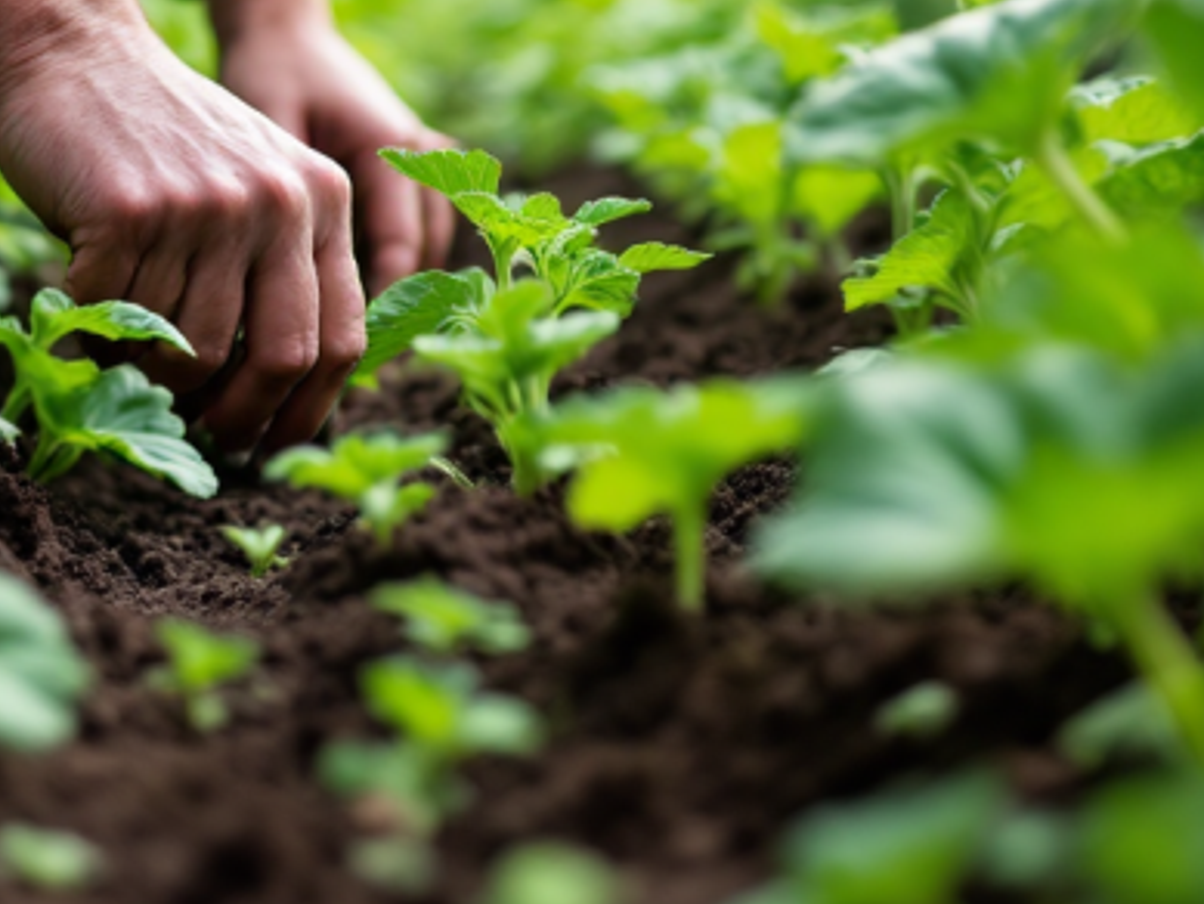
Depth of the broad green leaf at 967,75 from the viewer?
about 71.0 centimetres
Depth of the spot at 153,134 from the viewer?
about 90.7 centimetres
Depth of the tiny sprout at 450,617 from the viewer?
about 70.3 centimetres
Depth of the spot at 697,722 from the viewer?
about 70.0 centimetres
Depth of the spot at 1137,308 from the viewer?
about 65.3 centimetres
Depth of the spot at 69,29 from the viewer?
about 92.5 centimetres
